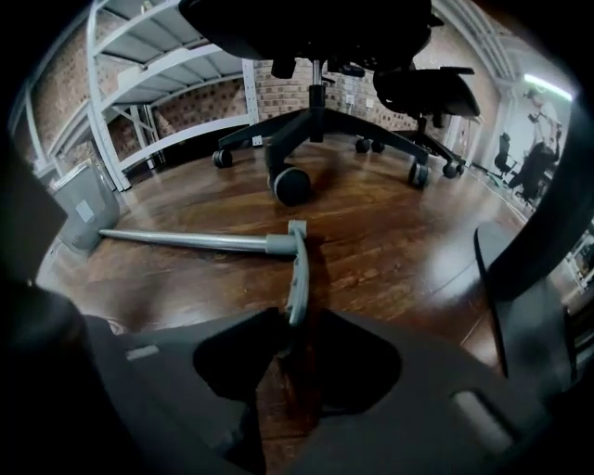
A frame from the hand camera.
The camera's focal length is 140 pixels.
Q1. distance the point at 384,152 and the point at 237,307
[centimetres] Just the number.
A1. 91.1

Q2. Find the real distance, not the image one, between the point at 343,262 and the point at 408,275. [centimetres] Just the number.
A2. 7.7

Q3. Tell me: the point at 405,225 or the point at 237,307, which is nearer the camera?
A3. point at 237,307

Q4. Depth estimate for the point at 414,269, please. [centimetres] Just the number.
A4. 13.5

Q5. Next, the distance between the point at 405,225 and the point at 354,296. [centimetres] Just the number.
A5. 15.6

